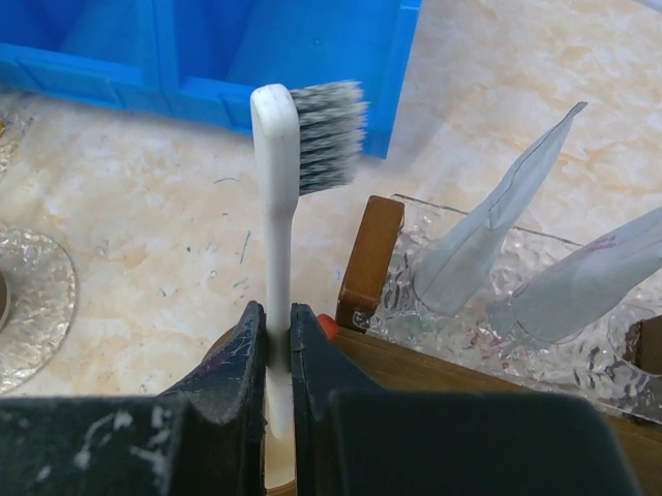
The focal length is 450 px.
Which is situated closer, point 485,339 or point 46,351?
point 485,339

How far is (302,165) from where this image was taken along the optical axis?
9.4 centimetres

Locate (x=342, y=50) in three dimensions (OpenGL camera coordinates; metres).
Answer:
(0.009, 0.161, -0.366)

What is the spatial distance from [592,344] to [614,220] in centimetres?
13.5

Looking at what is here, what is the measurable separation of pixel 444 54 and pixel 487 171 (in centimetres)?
11.2

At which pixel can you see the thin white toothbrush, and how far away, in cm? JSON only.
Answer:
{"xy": [276, 196], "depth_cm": 9.3}

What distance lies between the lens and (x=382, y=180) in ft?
1.062

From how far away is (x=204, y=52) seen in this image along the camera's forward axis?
30.8 cm

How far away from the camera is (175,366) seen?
271 mm

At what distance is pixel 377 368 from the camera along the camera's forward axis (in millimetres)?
247

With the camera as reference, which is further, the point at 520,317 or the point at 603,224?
the point at 603,224

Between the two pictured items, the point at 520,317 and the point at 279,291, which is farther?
the point at 520,317

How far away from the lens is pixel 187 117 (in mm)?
311

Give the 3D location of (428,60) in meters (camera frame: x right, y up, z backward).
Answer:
(0.078, 0.151, -0.367)

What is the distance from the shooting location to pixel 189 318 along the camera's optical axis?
283 millimetres

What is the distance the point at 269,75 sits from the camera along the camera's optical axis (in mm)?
355

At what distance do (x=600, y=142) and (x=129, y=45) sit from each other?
1.244ft

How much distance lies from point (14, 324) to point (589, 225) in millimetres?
389
